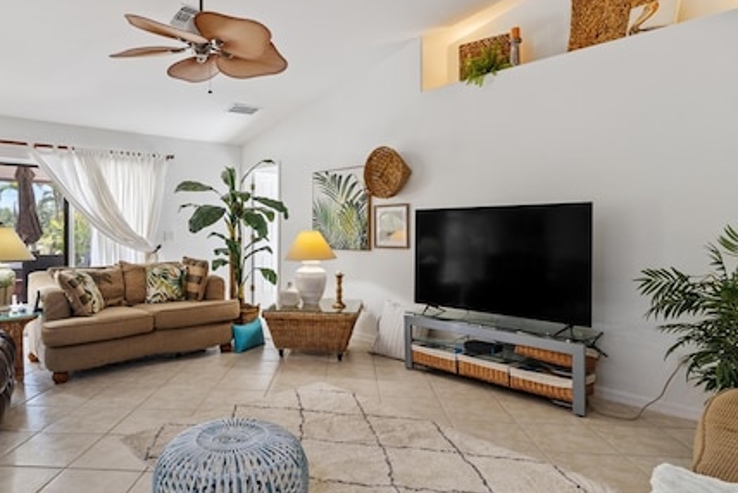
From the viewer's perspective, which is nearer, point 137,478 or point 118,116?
point 137,478

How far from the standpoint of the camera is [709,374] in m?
2.91

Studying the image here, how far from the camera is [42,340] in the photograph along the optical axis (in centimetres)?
348

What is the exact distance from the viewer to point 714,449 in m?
1.86

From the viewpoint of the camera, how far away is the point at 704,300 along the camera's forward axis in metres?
2.86

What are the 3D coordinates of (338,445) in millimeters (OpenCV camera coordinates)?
(-189, 1120, 2743)

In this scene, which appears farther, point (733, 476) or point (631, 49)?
point (631, 49)

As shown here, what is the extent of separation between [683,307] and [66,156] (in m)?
5.63

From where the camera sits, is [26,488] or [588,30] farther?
[588,30]

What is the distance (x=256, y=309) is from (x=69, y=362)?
1903 millimetres

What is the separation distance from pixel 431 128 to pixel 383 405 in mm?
2578

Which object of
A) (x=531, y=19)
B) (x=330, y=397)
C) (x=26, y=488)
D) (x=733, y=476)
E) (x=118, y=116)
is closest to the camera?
(x=733, y=476)

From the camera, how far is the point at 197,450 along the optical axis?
5.82 feet

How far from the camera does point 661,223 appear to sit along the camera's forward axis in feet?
11.5

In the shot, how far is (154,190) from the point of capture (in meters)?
5.59

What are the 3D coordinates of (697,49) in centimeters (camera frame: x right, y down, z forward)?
(206, -127, 333)

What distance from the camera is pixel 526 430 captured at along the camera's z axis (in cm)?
315

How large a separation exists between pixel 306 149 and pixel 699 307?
402cm

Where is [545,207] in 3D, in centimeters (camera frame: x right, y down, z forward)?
(122, -28, 360)

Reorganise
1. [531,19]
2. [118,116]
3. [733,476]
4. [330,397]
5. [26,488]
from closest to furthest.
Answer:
1. [733,476]
2. [26,488]
3. [330,397]
4. [531,19]
5. [118,116]

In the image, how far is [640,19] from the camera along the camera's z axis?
3524mm

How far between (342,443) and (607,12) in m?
3.57

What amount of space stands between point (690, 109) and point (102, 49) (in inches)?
168
